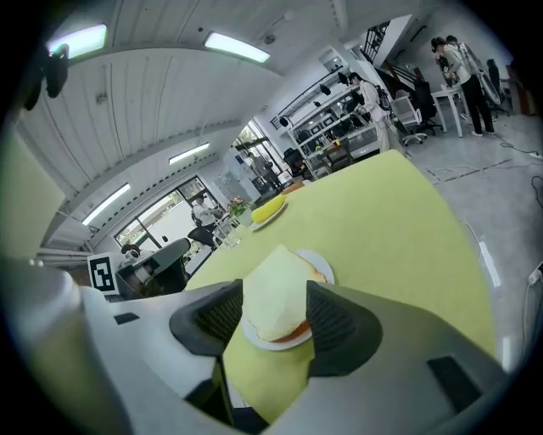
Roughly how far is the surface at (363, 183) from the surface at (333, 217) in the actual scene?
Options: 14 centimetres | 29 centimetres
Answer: 14 centimetres
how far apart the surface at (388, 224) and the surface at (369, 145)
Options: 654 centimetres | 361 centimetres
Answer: 361 centimetres
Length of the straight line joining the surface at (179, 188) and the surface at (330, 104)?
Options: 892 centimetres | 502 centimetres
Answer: 502 centimetres
